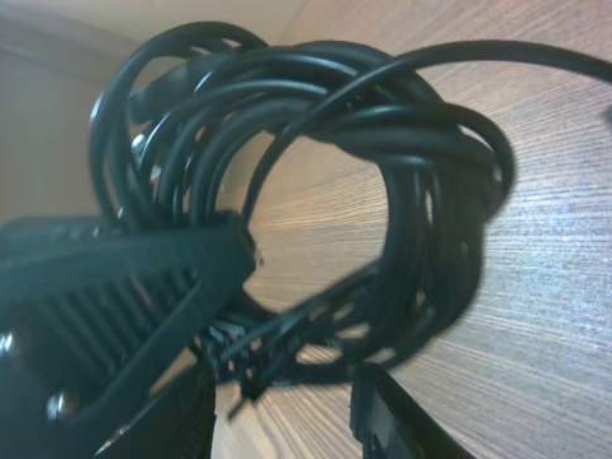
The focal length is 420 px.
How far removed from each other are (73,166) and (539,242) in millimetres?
873

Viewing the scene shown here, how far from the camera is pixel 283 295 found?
1.670 ft

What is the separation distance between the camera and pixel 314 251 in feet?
1.50

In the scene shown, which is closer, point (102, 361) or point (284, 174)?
point (102, 361)

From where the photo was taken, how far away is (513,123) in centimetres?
24.1

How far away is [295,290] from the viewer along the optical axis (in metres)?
0.48

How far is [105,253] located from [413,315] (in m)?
0.08

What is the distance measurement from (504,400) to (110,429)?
0.613 ft

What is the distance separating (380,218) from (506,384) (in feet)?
0.55

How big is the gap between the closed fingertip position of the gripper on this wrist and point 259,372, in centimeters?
2.1

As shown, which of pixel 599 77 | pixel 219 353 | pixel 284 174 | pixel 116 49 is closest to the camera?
pixel 219 353

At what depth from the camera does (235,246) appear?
10.7 cm

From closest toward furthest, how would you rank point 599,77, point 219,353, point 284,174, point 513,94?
point 219,353, point 599,77, point 513,94, point 284,174

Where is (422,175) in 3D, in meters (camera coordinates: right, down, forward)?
(0.024, -0.011, 0.087)

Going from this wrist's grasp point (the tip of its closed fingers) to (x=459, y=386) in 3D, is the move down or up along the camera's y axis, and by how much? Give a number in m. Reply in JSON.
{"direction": "down", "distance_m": 0.055}

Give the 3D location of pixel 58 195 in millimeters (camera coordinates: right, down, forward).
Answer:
(-506, -69, 819)

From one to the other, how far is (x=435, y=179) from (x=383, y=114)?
18mm

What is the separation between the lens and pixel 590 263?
0.19 meters

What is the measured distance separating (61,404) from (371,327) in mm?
81

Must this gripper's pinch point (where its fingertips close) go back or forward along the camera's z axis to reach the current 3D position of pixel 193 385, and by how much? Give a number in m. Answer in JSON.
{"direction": "back", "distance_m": 0.019}

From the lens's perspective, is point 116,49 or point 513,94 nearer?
point 513,94

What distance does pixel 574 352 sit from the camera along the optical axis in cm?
18.5

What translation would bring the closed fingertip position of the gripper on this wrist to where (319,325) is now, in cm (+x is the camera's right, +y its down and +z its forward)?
(0.8, -0.9, 1.5)

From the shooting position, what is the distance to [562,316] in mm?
193

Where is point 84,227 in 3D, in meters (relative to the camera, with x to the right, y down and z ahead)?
(-0.061, -0.001, 0.111)

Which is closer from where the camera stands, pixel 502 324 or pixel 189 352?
pixel 189 352

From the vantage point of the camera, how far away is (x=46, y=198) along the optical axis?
0.81 meters
